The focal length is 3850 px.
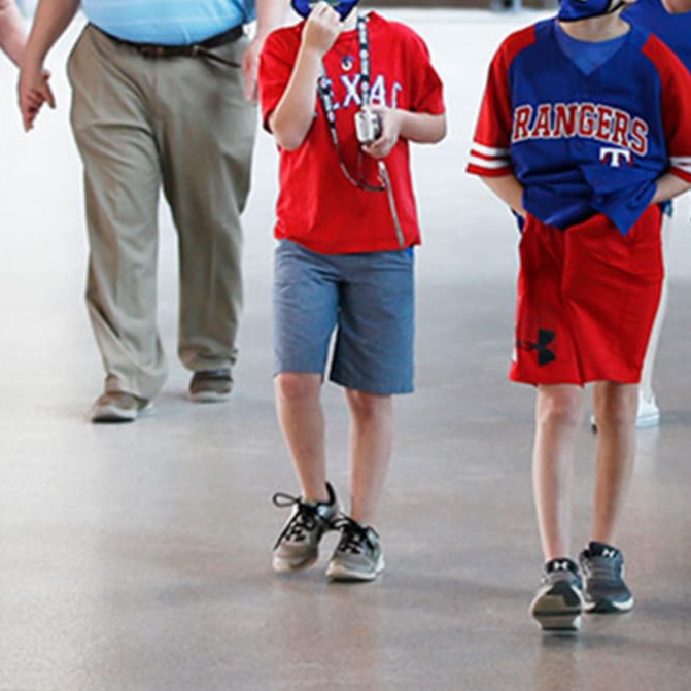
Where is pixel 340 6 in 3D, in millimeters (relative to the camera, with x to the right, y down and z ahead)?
(-10, -662, 7515)

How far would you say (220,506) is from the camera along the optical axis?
8.74 metres

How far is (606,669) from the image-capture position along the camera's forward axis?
6854 millimetres

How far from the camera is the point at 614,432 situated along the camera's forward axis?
729 centimetres

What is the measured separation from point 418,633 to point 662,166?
0.99m

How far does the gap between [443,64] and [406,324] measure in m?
15.9

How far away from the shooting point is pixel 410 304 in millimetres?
7838

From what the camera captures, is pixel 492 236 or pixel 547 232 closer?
pixel 547 232

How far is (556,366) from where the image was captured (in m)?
7.19

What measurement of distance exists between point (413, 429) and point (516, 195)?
2681mm

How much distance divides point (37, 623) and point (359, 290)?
0.99 m

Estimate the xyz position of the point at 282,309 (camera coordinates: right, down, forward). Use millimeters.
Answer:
(-126, -72, 7726)

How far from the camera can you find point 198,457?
9469mm

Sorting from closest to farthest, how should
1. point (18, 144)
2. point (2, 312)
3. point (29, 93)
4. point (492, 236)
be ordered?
point (29, 93) → point (2, 312) → point (492, 236) → point (18, 144)

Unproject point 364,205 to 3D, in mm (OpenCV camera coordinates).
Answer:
(37, -280, 7687)

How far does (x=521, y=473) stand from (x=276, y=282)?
157 centimetres

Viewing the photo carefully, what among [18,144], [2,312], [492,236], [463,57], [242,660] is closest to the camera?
[242,660]

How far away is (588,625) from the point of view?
731 cm

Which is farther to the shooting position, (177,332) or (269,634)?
(177,332)

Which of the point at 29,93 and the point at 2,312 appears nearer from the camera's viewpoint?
the point at 29,93

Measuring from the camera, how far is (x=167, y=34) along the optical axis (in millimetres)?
10183

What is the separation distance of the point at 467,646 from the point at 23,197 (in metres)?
9.62

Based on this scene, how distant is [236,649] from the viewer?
7.06m
